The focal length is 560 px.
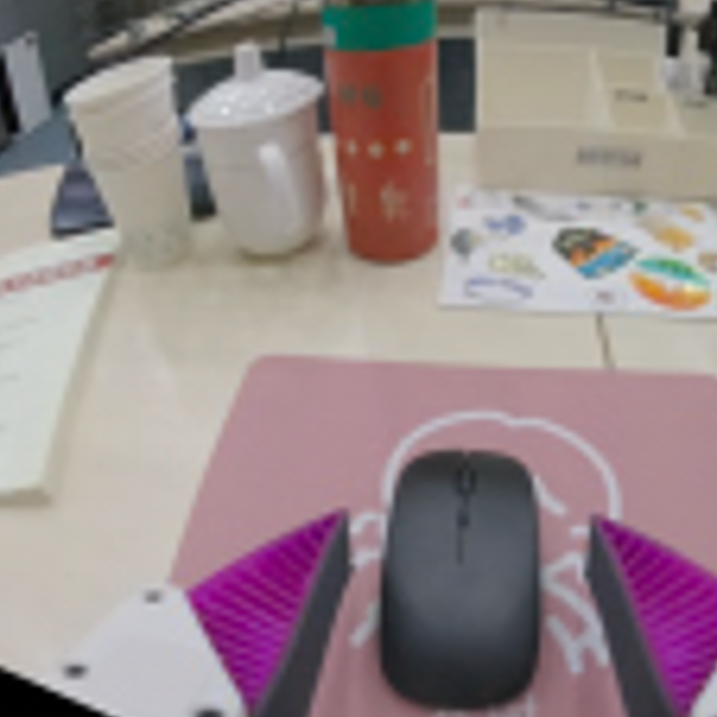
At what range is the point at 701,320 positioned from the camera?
28.7 centimetres

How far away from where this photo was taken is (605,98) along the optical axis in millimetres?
377

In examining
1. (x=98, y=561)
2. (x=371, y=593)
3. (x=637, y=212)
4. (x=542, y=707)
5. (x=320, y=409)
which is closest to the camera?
(x=542, y=707)

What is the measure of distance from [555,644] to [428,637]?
53 mm

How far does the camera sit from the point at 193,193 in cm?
42.9

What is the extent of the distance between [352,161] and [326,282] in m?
0.080

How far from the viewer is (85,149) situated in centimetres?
32.4

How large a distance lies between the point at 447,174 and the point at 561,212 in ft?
0.351

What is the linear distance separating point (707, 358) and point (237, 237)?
30.7 centimetres

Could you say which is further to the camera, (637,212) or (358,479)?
(637,212)

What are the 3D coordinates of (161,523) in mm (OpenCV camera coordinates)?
(-96, 78, 245)

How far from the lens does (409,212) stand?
1.095 ft

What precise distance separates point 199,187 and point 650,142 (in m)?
0.358

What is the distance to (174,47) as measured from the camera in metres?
1.400

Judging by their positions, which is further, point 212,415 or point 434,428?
point 212,415

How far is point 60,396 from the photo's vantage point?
0.972ft

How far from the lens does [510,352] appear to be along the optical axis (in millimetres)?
292

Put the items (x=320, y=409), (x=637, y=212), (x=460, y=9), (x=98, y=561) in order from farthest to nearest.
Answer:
1. (x=460, y=9)
2. (x=637, y=212)
3. (x=320, y=409)
4. (x=98, y=561)

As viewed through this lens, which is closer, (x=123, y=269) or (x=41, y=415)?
(x=41, y=415)

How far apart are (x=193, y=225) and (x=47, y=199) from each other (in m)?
0.257

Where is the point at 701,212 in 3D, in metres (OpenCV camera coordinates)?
(0.266, -0.114, 0.366)

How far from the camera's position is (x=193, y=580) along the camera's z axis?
0.221m

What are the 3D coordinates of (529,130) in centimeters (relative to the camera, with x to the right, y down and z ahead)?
(12.2, -16.9, 37.3)
